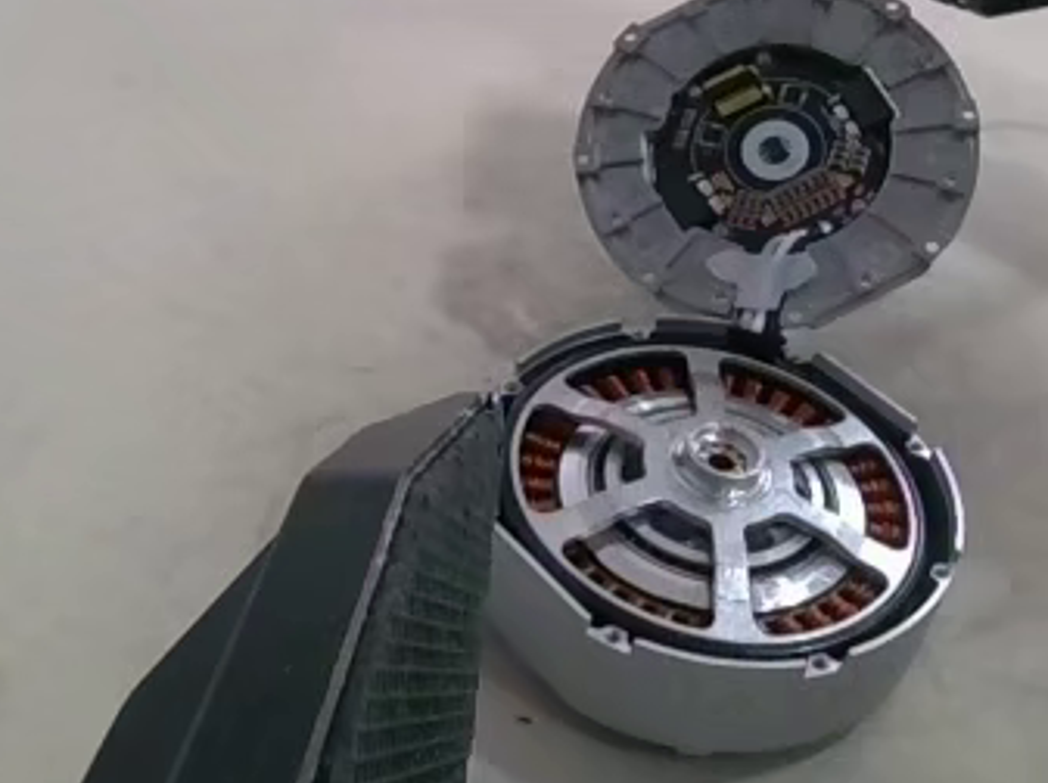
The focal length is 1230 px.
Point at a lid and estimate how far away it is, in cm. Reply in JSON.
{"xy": [775, 153], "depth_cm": 26.2}
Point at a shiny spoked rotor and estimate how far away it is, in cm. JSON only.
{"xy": [713, 501], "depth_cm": 21.1}
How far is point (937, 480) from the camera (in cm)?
22.9
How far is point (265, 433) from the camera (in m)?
0.235
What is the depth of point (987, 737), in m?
0.203
